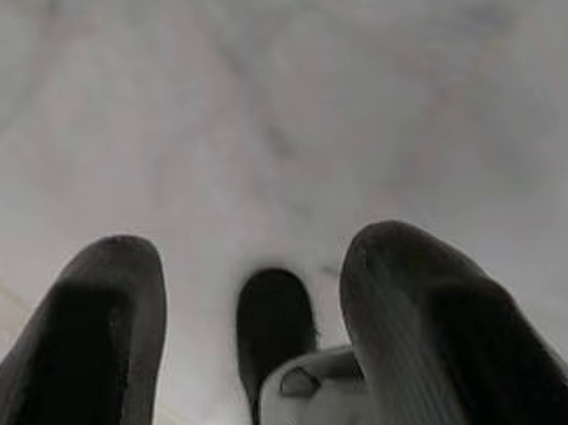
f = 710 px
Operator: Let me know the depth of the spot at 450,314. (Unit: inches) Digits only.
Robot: 2.8
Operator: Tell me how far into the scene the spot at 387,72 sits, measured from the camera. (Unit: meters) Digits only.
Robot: 0.665
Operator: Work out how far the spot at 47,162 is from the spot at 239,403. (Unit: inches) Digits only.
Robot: 11.4
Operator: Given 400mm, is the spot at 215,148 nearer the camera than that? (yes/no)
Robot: No.
